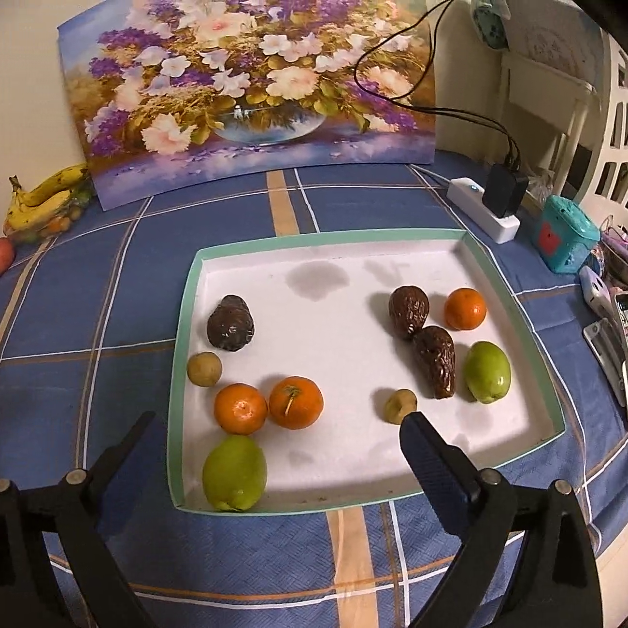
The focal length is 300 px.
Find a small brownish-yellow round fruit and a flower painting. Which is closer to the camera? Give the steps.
Small brownish-yellow round fruit: at (205, 369), depth ~ 21.6 cm
Flower painting: at (184, 92), depth ~ 31.8 cm
Depths: 21.6 < 31.8
Answer: small brownish-yellow round fruit
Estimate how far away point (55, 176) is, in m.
0.37
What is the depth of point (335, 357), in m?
0.23
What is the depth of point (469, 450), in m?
0.18
